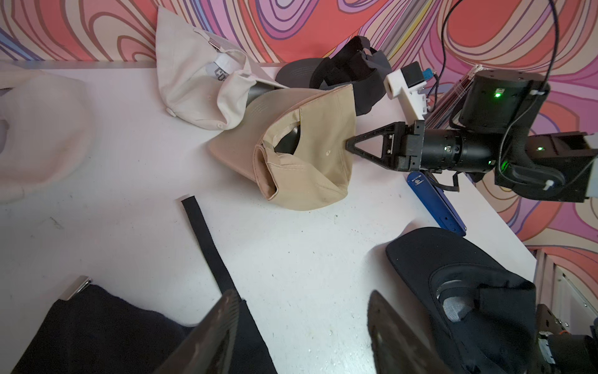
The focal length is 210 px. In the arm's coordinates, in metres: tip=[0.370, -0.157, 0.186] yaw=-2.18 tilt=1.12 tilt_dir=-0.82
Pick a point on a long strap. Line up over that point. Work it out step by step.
Long strap: at (212, 257)
Spot straight below the gripper: (237, 324)
Offset right in the picture ≈ -0.039 m
Offset up in the picture ≈ 0.061 m
Picture right, in the arm's axes = (cos(yaw), sin(yaw)) = (cos(-2.18), sin(-2.18)) = (-0.572, -0.820)
Picture up, in the arm's axes = (-sin(yaw), cos(yaw)) = (0.820, -0.572)
Move = offset right × picture right + offset up × picture up = -0.039 × (-0.572, -0.820) + 0.061 × (0.820, -0.572) = (0.072, -0.003) m
Target = tip + move = (0.370, -0.157) + (0.072, -0.003) = (0.442, -0.160) m
Length of the move = √(0.072² + (-0.003)²) = 0.072 m
Lined up before moving (within 0.02 m)? 0.072 ≥ 0.02, so no
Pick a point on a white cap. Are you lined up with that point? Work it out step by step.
White cap: at (208, 74)
Spot straight below the gripper: (237, 324)
Offset right in the picture ≈ -0.113 m
Offset up in the picture ≈ 0.345 m
Picture right, in the arm's axes = (cos(yaw), sin(yaw)) = (cos(-2.18), sin(-2.18)) = (-0.572, -0.820)
Picture up, in the arm's axes = (-sin(yaw), cos(yaw)) = (0.820, -0.572)
Move = offset right × picture right + offset up × picture up = -0.113 × (-0.572, -0.820) + 0.345 × (0.820, -0.572) = (0.348, -0.105) m
Target = tip + move = (0.370, -0.157) + (0.348, -0.105) = (0.718, -0.262) m
Length of the move = √(0.348² + (-0.105)²) = 0.363 m
Lined up (within 0.02 m)? 0.363 ≥ 0.02, so no
